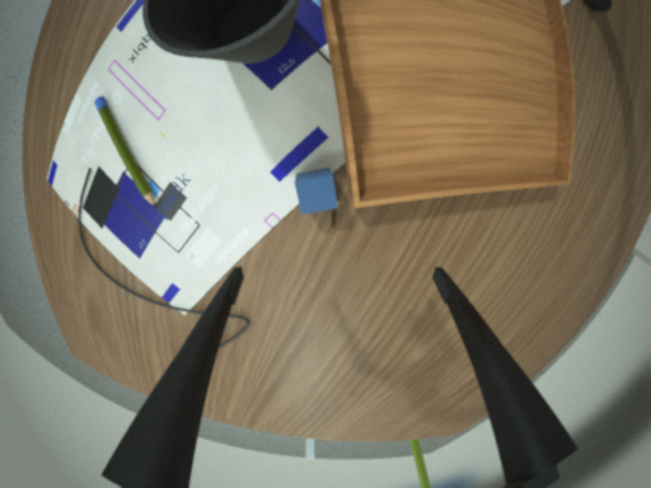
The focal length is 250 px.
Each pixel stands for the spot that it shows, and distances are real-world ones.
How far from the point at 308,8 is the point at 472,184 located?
0.613 ft

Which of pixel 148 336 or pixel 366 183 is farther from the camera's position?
pixel 148 336

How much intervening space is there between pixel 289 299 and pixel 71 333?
0.456 m

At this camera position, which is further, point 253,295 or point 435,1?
point 253,295

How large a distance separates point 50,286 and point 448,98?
1.892 feet

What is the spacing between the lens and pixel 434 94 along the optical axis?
0.520 feet

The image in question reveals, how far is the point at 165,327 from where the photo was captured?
0.875 feet

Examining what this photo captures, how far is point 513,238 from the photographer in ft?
0.749

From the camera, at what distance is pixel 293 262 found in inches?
8.98

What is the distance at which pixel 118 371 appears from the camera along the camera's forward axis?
332 millimetres

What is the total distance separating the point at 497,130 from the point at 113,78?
33.7 cm

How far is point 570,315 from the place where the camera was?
0.323 meters

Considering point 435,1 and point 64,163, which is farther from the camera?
point 64,163

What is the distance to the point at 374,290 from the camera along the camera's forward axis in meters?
0.248

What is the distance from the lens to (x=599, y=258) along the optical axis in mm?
260

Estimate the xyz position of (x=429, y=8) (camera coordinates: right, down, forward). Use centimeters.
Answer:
(7.9, -17.9, 12.3)

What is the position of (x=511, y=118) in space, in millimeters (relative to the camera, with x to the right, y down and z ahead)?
(165, -111, 164)
